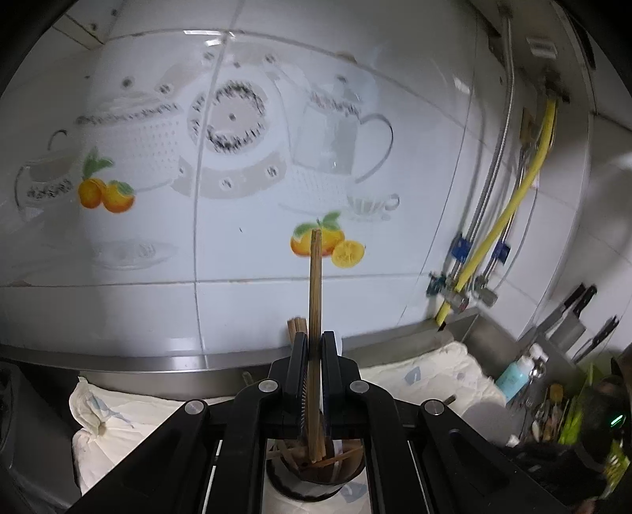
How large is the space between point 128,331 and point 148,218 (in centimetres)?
14.4

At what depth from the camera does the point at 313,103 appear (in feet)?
0.612

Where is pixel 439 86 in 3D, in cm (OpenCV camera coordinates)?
(16.0, -24.4, 21.6)

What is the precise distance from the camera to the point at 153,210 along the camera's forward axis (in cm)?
17.8

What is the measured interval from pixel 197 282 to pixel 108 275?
0.341ft

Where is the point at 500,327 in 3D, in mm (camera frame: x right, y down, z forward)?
(476, 138, 489)

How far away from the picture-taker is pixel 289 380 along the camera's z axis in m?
0.085

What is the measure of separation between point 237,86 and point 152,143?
0.285 feet

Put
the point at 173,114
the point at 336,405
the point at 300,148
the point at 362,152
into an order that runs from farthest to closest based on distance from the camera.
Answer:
1. the point at 362,152
2. the point at 300,148
3. the point at 173,114
4. the point at 336,405

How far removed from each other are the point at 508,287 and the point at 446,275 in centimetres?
26.5

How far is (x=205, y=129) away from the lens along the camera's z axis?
164 mm

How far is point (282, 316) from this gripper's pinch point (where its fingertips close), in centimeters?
17.9

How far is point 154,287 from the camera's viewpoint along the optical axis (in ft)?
0.701

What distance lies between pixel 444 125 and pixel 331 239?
0.224 meters

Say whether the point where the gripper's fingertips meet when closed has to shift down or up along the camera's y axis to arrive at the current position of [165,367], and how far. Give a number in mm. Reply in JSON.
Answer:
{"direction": "down", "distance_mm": 80}

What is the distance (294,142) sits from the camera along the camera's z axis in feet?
0.660

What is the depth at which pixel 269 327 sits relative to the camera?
30.4cm

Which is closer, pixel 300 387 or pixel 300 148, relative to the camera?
pixel 300 387

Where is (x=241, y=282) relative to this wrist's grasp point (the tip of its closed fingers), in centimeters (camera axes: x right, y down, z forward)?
(-8.1, -2.6, 12.4)

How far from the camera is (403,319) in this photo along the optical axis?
425 mm

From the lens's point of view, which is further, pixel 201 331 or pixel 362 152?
pixel 201 331

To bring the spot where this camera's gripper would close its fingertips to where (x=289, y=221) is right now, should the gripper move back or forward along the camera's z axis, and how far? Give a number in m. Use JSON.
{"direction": "forward", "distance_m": 0.112}

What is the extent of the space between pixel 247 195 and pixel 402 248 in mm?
222

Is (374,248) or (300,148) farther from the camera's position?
(374,248)

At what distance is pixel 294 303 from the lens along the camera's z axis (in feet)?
0.986

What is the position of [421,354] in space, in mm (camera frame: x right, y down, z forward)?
(232, 177, 485)

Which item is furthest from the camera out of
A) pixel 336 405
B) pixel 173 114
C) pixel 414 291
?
pixel 414 291
